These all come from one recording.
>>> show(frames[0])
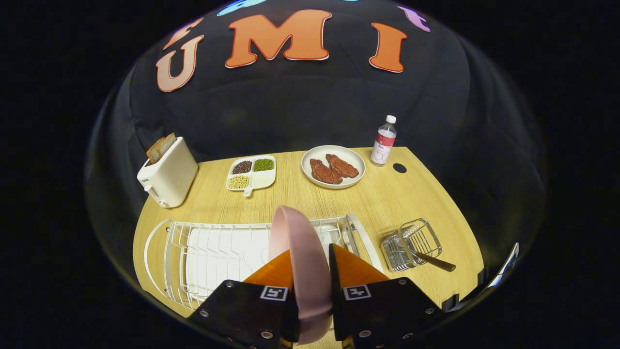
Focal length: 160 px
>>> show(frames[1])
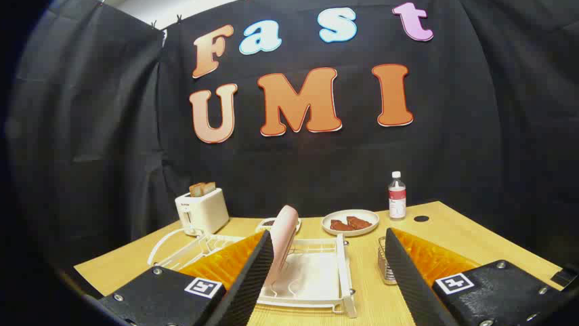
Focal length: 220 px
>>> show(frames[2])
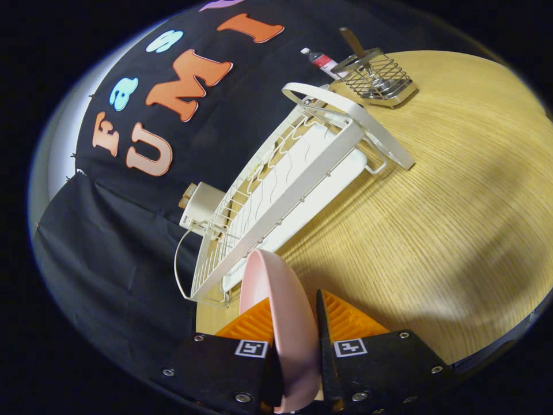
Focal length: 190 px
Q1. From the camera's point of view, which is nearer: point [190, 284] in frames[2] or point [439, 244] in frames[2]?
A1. point [439, 244] in frames[2]

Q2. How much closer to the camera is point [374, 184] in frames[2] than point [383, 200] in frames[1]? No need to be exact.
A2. 0.70 m

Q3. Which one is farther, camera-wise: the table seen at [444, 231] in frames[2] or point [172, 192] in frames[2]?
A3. point [172, 192] in frames[2]

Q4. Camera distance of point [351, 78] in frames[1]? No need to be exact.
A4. about 0.84 m

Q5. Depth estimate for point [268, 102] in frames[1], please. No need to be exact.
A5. about 0.94 m

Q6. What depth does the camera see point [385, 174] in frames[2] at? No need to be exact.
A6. about 0.17 m

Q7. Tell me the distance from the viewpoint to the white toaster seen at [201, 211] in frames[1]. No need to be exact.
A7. about 0.71 m

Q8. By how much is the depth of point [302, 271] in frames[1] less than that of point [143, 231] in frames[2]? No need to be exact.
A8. 0.42 m

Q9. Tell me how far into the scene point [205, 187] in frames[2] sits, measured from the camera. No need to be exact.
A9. about 0.70 m

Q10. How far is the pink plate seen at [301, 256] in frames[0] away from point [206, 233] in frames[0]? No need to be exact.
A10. about 0.33 m

